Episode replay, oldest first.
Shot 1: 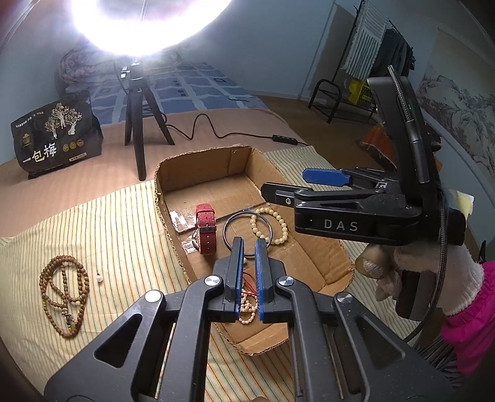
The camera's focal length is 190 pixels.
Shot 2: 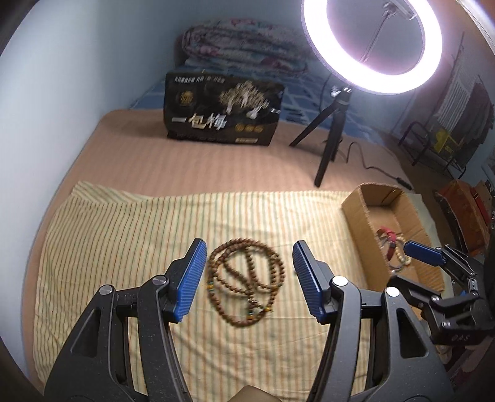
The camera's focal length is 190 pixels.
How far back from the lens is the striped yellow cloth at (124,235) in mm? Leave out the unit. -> 228
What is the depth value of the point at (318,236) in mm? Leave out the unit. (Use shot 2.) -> 289
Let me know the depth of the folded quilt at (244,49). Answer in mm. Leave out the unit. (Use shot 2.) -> 789
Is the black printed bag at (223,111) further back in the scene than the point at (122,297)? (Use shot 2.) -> yep
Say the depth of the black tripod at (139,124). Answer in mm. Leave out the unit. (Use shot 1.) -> 268
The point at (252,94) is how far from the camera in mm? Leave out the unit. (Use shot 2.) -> 330
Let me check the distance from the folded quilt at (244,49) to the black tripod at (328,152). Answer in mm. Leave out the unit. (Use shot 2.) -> 830
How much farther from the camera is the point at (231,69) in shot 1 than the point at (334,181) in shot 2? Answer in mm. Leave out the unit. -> 1005
